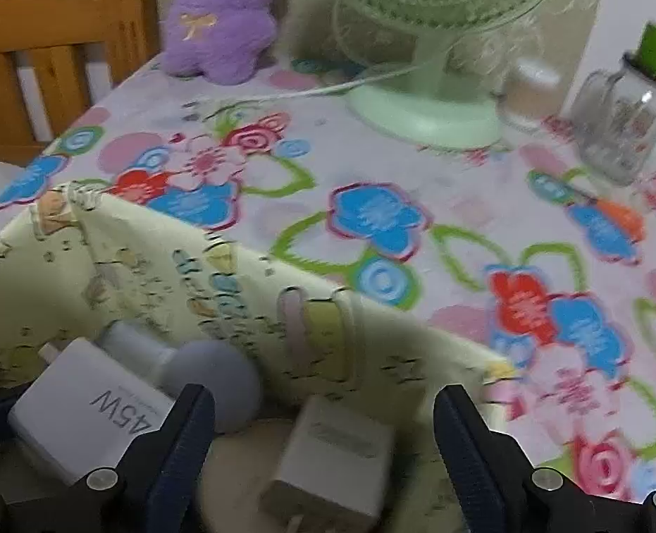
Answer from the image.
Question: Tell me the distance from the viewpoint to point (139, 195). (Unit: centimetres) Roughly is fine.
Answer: 31

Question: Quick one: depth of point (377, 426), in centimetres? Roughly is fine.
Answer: 16

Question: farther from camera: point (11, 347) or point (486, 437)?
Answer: point (11, 347)

